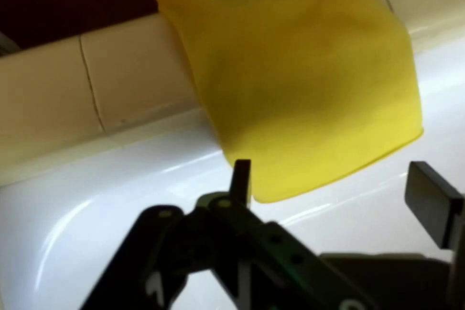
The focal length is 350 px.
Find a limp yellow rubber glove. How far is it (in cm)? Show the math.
Location: (297, 42)
Edge pixels: (197, 93), (388, 9)
Size in pixels = √((388 − 197)² + (93 − 9)²) = 209 px
True size ≈ 10.5 cm
Distance = focal length × true size / size in pixels = 350 × 10.5 / 209 = 17.6 cm
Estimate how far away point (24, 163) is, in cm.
16.8
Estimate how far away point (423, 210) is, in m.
0.148
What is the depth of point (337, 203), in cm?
34.6
